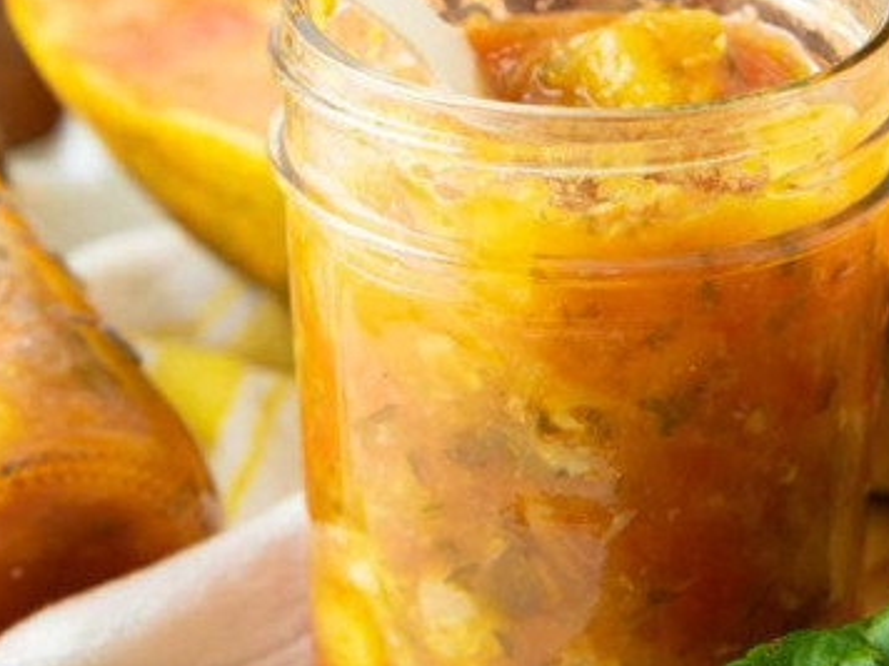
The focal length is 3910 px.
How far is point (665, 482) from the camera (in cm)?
41.8
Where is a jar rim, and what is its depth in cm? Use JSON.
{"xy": [570, 115], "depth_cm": 40.0}
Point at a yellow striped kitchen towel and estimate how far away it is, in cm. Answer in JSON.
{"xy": [206, 355], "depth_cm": 53.8}
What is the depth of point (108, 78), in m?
0.538
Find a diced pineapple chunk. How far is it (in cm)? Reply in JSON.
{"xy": [643, 61], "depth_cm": 42.4}
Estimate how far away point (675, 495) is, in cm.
41.9
